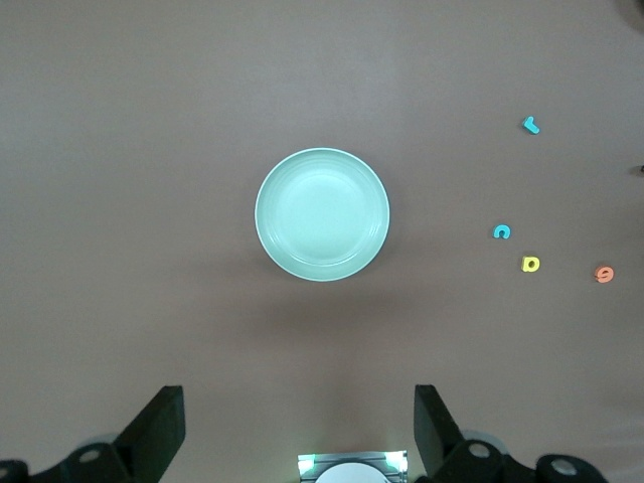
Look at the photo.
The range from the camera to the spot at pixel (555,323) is 0.634 meters.
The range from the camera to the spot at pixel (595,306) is 0.628 meters.
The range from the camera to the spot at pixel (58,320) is 0.630 meters.
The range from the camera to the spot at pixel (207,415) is 0.669 meters.
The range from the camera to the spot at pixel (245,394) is 0.660 meters.
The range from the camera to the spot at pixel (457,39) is 0.539 meters.
